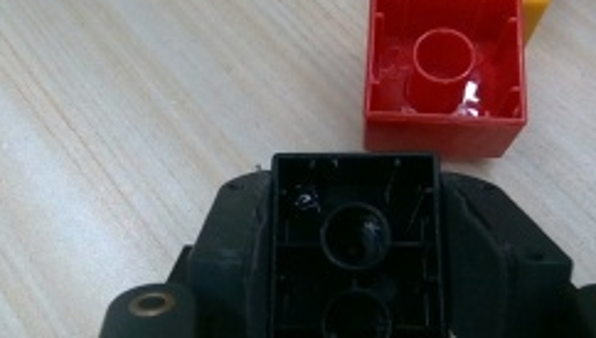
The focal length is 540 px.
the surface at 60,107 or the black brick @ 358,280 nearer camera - the black brick @ 358,280
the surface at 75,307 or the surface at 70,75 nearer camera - the surface at 75,307
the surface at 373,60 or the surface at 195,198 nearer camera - the surface at 373,60
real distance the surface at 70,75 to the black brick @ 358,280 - 101 mm
